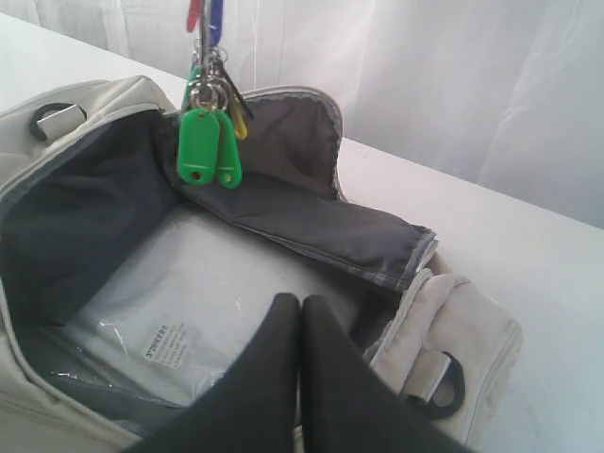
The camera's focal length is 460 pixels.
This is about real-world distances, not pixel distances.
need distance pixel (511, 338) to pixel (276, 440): about 329 mm
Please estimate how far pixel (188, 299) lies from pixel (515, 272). about 411 mm
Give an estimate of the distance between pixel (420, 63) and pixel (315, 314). about 717 mm
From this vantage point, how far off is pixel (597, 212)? about 751 mm
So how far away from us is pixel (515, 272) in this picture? about 588 mm
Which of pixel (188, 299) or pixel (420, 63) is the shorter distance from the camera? pixel (188, 299)
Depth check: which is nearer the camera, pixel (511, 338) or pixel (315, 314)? pixel (315, 314)
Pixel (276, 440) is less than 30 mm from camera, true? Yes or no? no
